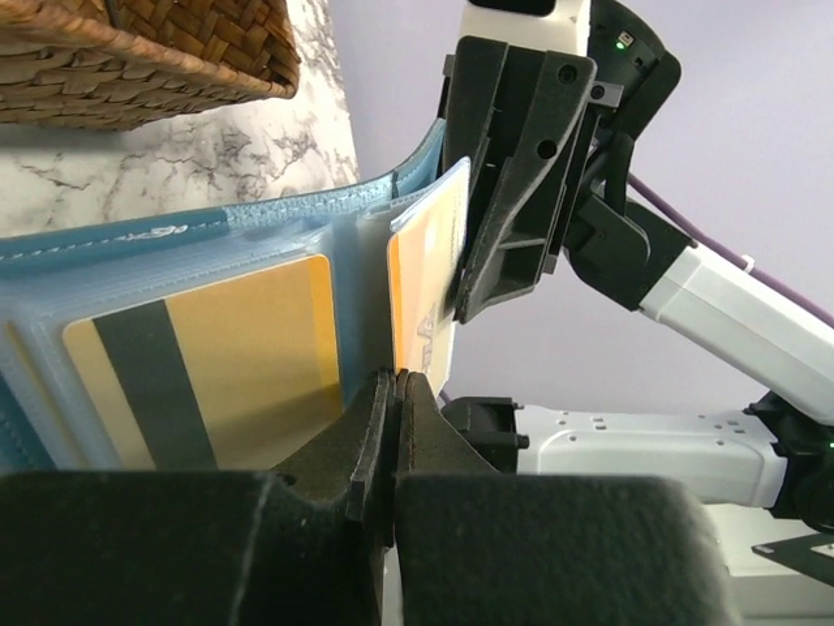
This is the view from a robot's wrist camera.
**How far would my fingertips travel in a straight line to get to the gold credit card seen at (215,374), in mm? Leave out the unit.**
55

